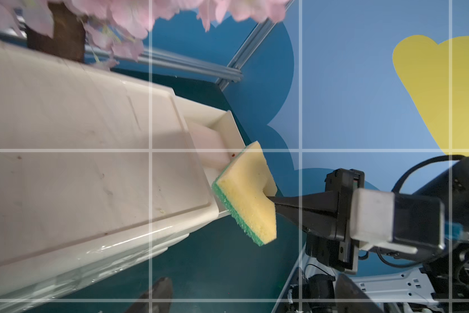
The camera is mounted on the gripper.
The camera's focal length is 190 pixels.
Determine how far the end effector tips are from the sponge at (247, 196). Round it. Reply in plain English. The gap is 3 inches.
